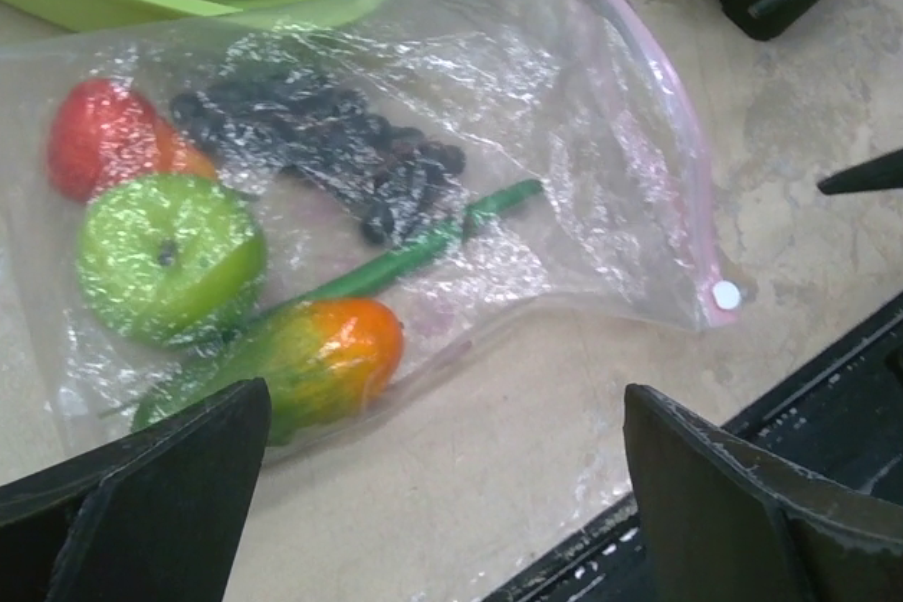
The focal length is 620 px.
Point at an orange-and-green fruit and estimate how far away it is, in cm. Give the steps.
Pixel: (321, 349)
Endpoints: (248, 331), (292, 437)
Size in pixels = √((292 − 248)² + (437 − 331)²) = 115 px
Actual size ≈ 4.9 cm
Distance from the camera = focal length × actual size / size in pixels = 620 × 4.9 / 115 = 26.4 cm
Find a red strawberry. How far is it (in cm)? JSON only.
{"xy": [114, 141], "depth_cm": 27.2}
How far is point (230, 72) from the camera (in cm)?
28.4
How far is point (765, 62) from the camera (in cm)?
48.5
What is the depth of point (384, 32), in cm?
29.9
